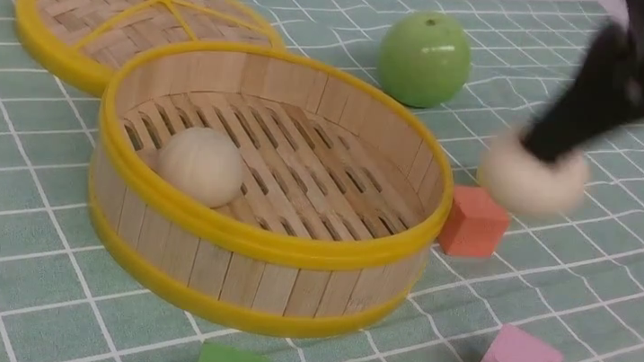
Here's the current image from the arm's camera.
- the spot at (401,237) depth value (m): 0.444
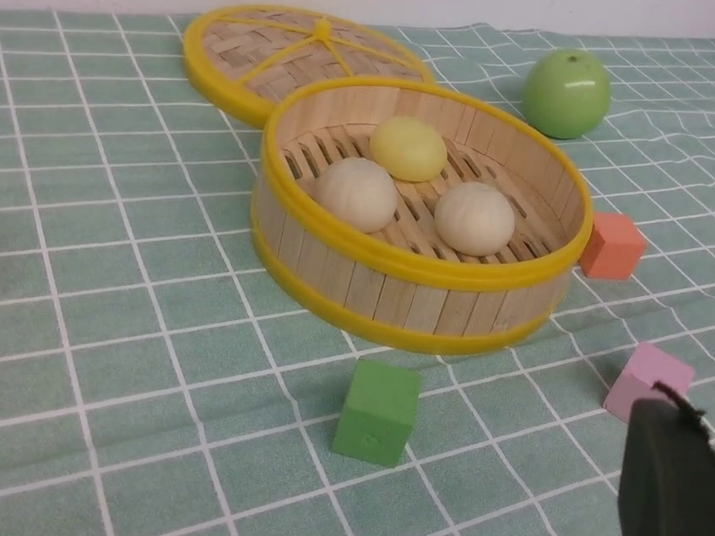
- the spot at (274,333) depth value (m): 0.435
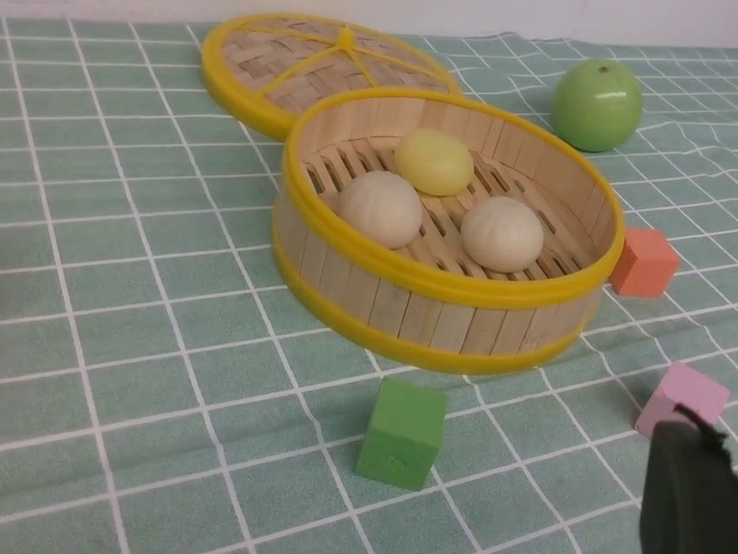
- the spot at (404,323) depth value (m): 0.430
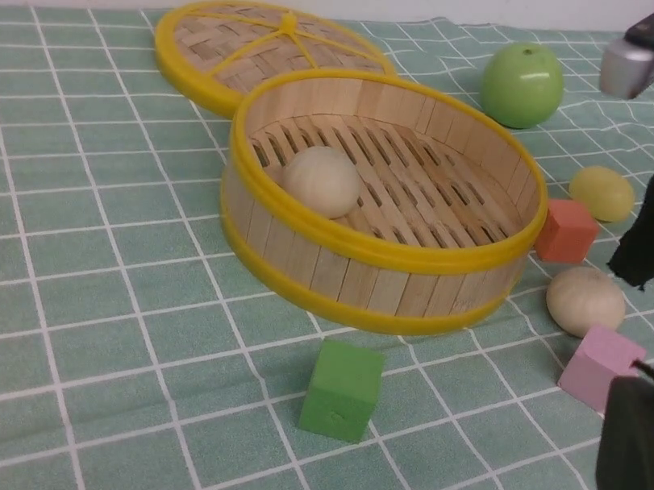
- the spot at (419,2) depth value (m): 0.849
